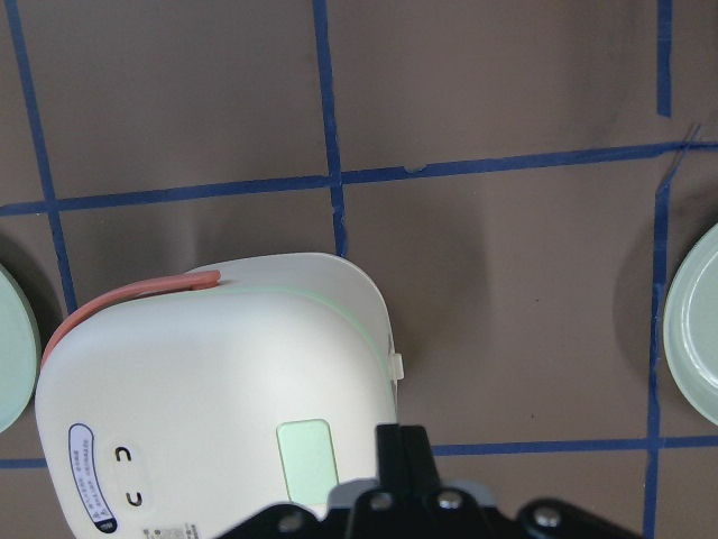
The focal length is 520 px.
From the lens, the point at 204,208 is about 0.419 m away.
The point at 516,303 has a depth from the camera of 0.411 m.
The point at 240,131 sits 0.403 m from the camera.
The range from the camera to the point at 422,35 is 0.376 m.
